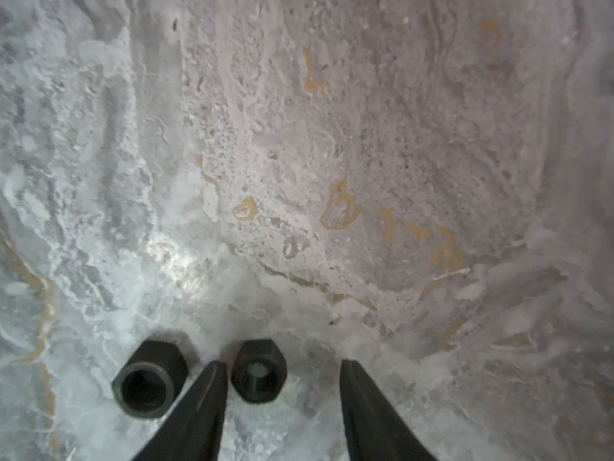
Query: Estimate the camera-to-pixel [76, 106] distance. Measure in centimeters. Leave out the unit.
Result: 7.5
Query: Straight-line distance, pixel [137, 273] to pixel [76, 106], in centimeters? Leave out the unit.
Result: 5.3
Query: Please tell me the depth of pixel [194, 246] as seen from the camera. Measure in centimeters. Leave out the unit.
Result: 8.7
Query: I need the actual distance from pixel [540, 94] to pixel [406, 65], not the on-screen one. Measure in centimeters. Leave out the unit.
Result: 4.9
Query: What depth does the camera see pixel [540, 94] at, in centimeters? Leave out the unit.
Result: 9.6
